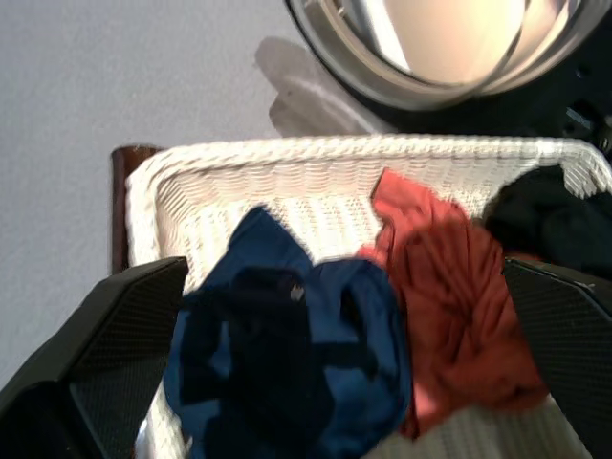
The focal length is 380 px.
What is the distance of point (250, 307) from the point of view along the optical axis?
225mm

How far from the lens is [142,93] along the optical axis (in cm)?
68.4

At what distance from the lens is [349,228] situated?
0.318 m

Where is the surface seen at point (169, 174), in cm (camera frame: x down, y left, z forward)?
(-3.8, 8.7, 24.1)

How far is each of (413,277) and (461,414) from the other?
11.7 centimetres

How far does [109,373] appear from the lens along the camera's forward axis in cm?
7.2

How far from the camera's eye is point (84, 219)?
1.969ft

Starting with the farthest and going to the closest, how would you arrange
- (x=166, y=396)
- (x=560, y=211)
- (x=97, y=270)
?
(x=97, y=270)
(x=560, y=211)
(x=166, y=396)

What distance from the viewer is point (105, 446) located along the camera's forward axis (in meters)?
0.070

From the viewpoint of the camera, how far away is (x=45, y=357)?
0.064 meters

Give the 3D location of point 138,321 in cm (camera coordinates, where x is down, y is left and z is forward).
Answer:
(2.0, 3.7, 8.3)

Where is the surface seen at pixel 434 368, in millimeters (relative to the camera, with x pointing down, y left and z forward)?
(104, -100, 287)

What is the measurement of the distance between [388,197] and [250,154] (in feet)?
0.422

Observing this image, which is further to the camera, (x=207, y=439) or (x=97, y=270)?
(x=97, y=270)

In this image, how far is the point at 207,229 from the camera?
0.936 ft

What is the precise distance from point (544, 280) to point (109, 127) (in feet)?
2.361

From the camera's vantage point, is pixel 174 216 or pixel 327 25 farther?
pixel 327 25

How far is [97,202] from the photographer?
611 mm

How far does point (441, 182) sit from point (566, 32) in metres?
0.147

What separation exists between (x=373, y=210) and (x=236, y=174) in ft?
0.418

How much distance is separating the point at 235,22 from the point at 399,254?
684 mm

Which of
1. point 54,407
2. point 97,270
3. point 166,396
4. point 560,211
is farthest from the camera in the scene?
point 97,270
